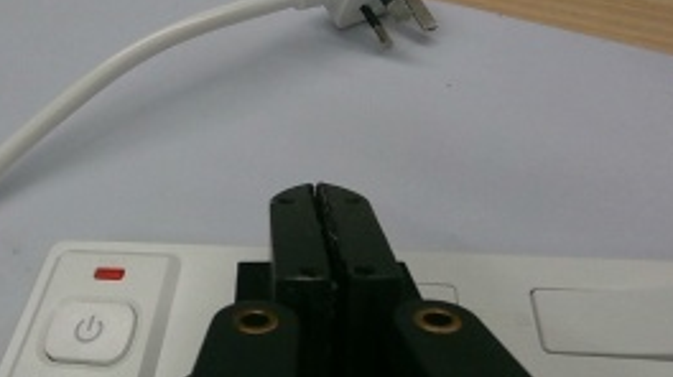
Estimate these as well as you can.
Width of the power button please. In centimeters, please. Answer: ~1.7 centimeters
